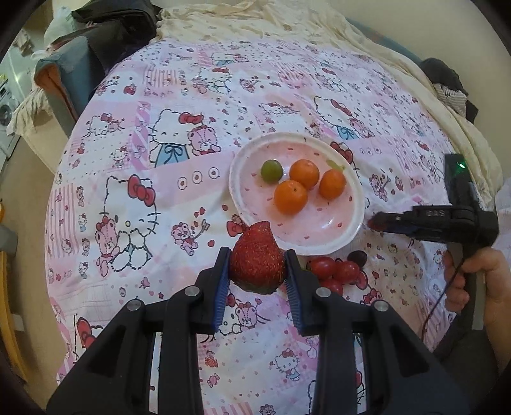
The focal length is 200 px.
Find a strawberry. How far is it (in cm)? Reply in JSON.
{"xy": [255, 271], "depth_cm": 9.8}
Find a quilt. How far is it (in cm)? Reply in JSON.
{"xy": [128, 160], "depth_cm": 23.1}
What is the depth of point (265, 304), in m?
0.199
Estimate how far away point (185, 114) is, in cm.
30.5
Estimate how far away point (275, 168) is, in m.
0.266
